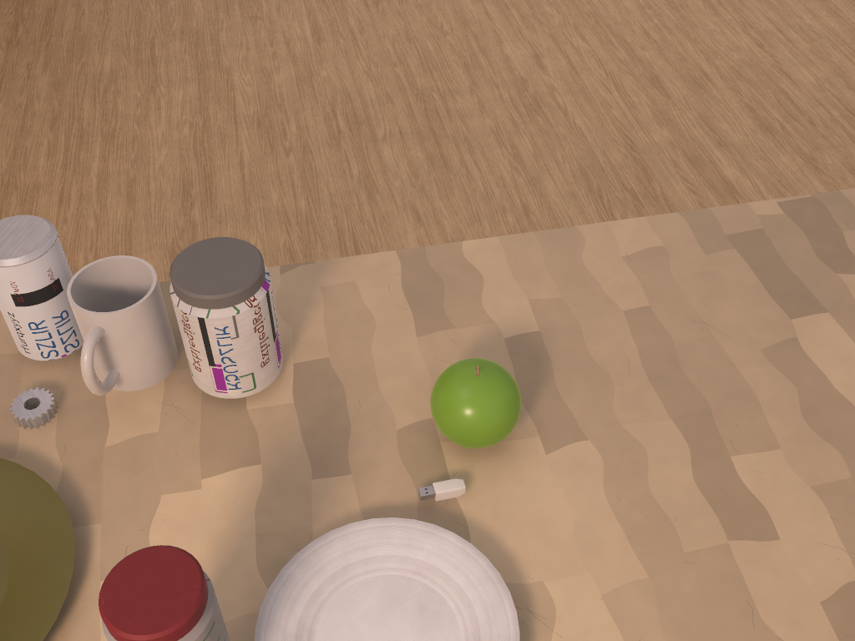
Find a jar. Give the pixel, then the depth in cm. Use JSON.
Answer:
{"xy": [226, 316], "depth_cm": 73.0}

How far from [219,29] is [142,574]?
272.5 centimetres

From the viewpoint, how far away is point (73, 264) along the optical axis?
2166mm

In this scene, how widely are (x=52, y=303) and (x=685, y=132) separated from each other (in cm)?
212.2

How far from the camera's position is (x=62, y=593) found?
0.656 meters

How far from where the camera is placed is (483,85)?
2.739m

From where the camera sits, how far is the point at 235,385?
0.786 m

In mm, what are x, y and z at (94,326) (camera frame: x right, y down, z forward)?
(-271, 5, 752)

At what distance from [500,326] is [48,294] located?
0.401 m

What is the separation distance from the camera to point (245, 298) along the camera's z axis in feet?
2.401

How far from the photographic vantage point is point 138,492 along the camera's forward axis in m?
0.737

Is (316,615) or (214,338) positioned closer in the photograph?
(316,615)

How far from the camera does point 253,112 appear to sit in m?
2.631

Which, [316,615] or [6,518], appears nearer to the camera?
[316,615]

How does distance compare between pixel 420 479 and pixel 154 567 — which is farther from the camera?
pixel 420 479

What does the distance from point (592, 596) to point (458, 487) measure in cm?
13.0

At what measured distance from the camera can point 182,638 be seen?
0.515m

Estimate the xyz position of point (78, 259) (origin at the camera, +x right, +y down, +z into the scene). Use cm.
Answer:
(-82.3, -14.3, 217.9)

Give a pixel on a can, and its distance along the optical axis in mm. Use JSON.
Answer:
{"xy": [37, 289], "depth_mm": 774}
